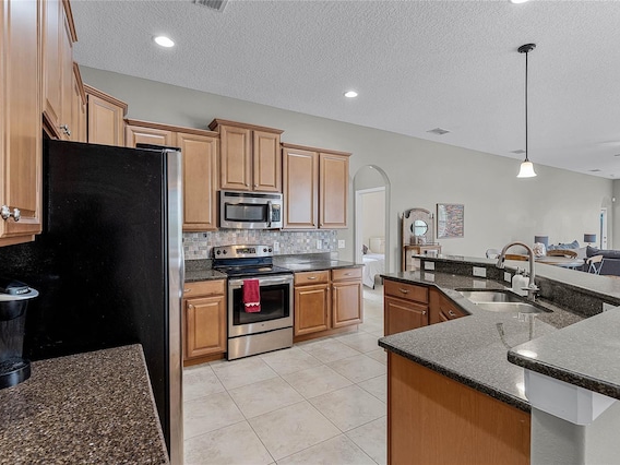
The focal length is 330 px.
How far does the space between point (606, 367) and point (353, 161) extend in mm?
4578

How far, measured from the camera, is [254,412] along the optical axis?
247cm

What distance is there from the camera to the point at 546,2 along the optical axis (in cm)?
226

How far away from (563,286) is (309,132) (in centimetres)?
358

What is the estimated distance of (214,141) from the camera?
357cm

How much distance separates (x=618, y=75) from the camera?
3.31m

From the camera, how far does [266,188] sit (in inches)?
152

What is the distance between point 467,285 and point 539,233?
280 inches

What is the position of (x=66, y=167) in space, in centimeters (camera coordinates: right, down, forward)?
(-101, -27, 142)

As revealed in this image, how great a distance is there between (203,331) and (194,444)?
1.22m

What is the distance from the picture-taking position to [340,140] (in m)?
4.90

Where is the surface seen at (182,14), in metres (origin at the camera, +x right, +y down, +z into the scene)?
(-0.94, -1.62, 2.52)

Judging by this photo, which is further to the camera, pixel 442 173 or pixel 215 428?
pixel 442 173

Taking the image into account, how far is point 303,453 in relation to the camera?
6.59ft

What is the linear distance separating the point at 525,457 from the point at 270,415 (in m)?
1.91

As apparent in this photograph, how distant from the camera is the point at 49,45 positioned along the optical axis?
1338 millimetres

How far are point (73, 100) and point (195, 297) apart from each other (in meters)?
1.84

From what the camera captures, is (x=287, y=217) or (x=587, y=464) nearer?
(x=587, y=464)

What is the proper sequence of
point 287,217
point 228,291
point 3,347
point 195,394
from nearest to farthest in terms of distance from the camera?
point 3,347, point 195,394, point 228,291, point 287,217

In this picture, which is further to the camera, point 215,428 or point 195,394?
point 195,394

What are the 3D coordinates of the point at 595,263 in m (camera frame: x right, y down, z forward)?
(5.58, 0.61, 6.27)

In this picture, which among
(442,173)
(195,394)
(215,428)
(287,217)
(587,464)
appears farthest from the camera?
(442,173)

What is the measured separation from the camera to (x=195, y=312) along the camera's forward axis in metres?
3.18
